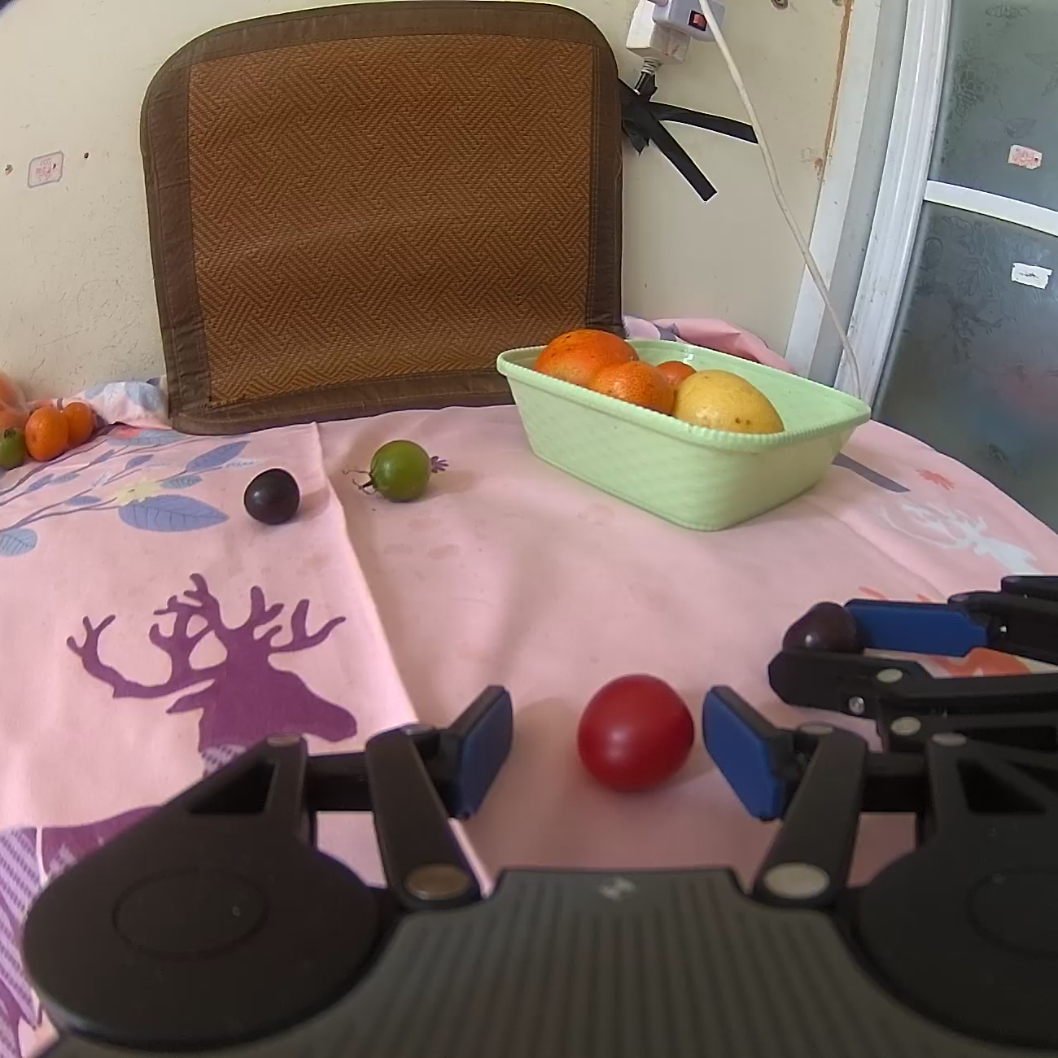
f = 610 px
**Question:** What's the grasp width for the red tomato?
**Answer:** 30 millimetres.

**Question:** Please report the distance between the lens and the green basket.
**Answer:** 257 millimetres.

